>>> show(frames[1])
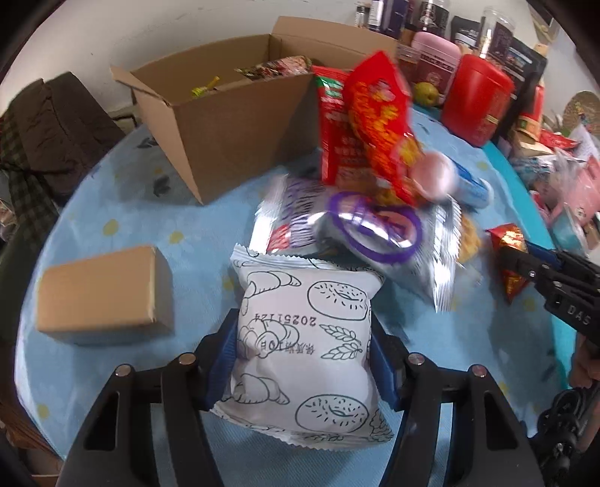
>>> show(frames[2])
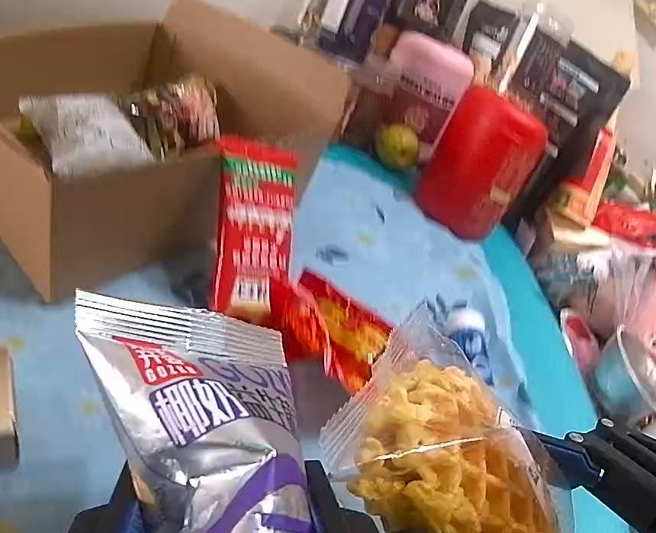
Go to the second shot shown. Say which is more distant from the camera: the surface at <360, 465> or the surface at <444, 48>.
Probably the surface at <444, 48>.
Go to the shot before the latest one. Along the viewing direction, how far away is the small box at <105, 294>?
The small box at <105, 294> sits about 85 mm away.
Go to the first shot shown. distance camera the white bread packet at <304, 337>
Somewhere near 79 mm.
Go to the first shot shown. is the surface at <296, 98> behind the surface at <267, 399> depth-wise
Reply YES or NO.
YES
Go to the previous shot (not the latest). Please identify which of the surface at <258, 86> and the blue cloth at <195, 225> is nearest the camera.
It's the surface at <258, 86>.
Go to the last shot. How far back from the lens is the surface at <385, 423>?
Somewhere near 127 mm.
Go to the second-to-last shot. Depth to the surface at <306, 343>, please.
It's roughly 77 mm from the lens.
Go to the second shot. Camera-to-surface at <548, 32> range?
Its depth is about 379 mm.
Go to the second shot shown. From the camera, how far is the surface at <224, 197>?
About 245 mm from the camera.
